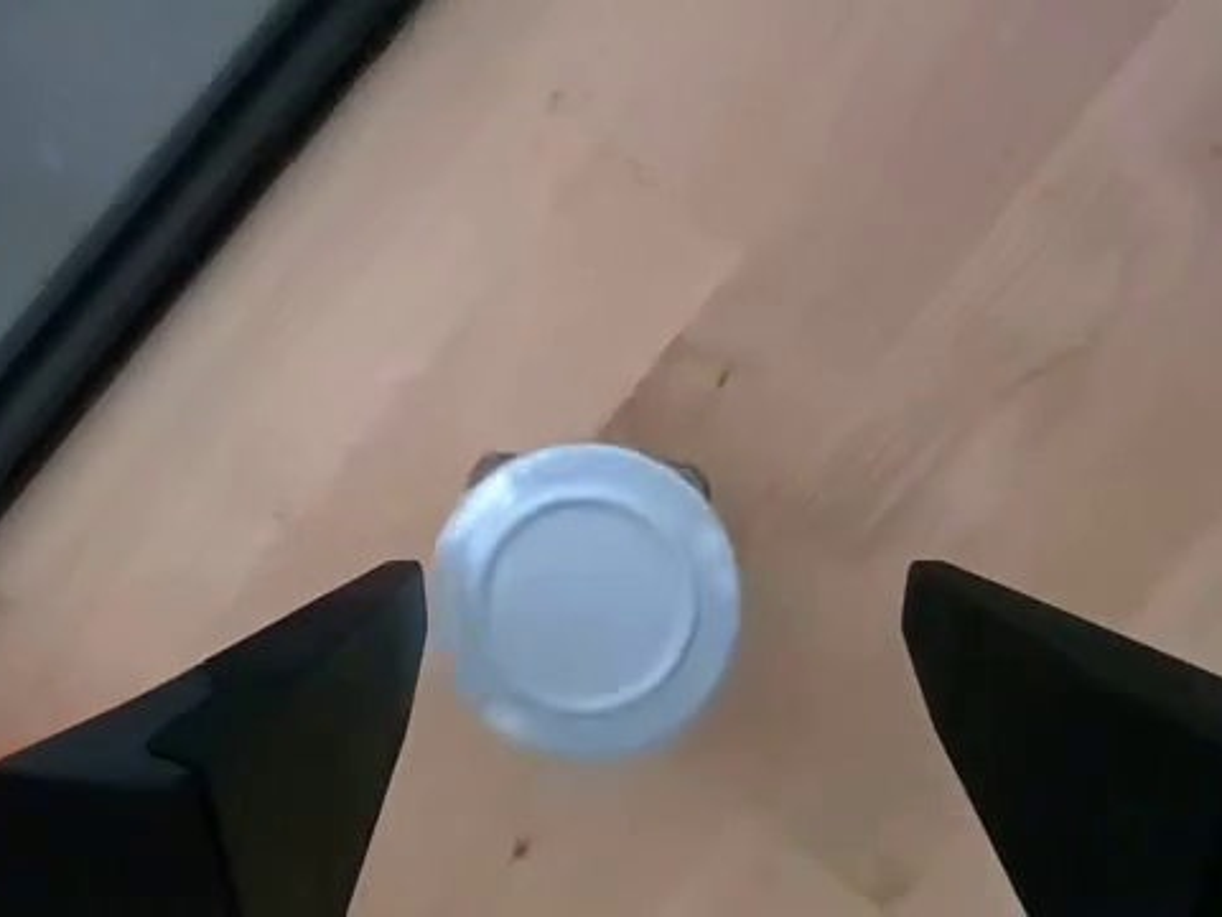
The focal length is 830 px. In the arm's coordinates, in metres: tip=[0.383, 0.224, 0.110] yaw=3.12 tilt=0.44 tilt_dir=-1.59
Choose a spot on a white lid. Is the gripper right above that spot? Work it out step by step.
White lid: pixel (584, 599)
Spot straight below the gripper: (657, 607)
Error right in the image: about -0.010 m
Error up in the image: about 0.001 m
Image right, in the arm's axes = (cos(yaw), sin(yaw)) = (cos(3.12), sin(3.12)) = (-1.000, 0.022)
Image up, in the arm's axes = (-sin(yaw), cos(yaw)) = (-0.022, -1.000)
Move = error right * image right + error up * image up = -0.010 * (-1.000, 0.022) + 0.001 * (-0.022, -1.000) = (0.010, -0.001) m
New position = tip + move = (0.383, 0.224) + (0.010, -0.001) = (0.393, 0.223) m
Length of the move = sqrt(0.010^2 + (-0.001)^2) = 0.010 m
Lined up (within 0.02 m)? 0.010 < 0.02, so yes
